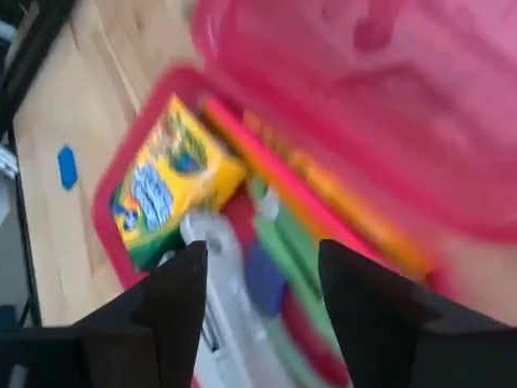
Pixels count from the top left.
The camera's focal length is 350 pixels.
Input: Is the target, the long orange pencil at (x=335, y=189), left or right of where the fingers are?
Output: right
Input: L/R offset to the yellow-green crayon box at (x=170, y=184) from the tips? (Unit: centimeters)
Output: left: 5.1 cm
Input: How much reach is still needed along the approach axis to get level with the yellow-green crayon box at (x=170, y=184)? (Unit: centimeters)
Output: 11.6 cm
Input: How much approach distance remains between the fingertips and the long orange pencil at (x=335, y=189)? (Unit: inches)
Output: 2.7 in
